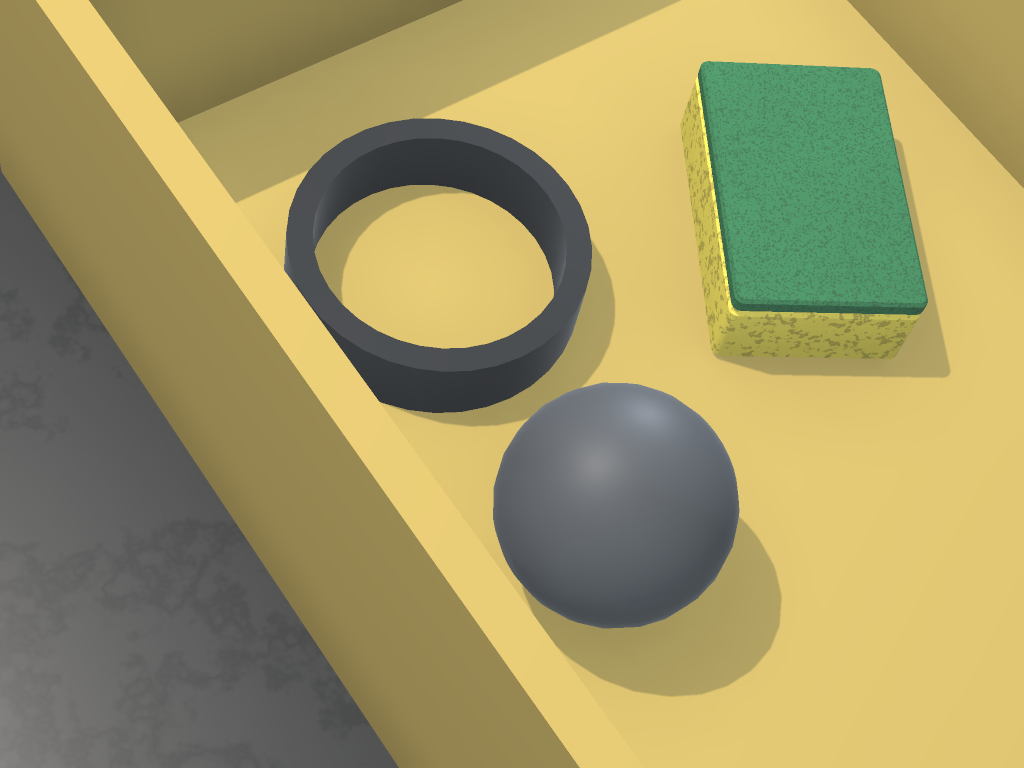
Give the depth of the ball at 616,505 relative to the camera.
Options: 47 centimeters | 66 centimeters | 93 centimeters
47 centimeters
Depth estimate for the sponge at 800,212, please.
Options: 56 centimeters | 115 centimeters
56 centimeters
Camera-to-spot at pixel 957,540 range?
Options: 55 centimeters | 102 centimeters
55 centimeters
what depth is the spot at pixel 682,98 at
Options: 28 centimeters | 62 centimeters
62 centimeters
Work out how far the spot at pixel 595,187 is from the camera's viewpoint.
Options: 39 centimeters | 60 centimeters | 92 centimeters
60 centimeters
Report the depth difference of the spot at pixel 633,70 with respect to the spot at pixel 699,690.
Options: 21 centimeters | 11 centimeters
11 centimeters
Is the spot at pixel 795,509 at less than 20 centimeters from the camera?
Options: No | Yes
No
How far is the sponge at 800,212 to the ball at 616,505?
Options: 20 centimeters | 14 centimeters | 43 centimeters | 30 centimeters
14 centimeters
